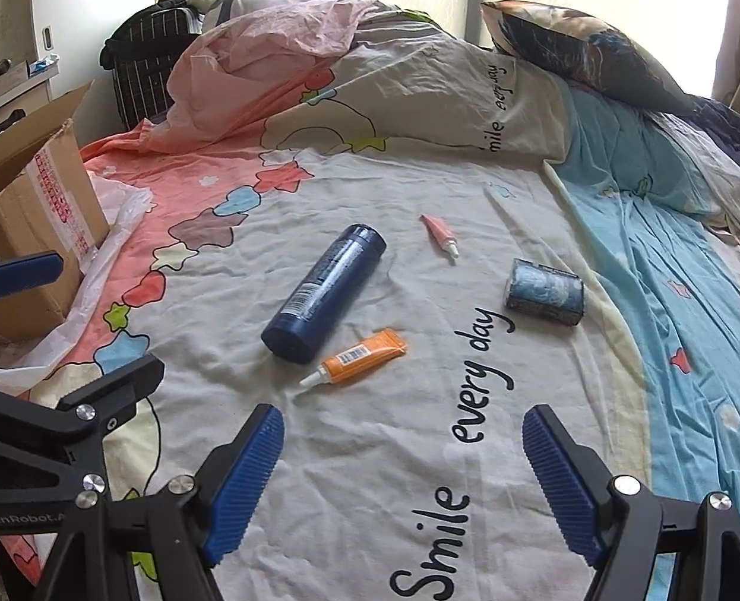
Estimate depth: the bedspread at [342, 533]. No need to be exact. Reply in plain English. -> The image puts the bedspread at [342, 533] at a depth of 167mm.
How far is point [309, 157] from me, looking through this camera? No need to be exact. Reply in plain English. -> From where the picture was taken, point [309, 157] is about 478mm away.
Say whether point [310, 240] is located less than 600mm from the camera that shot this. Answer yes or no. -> Yes.
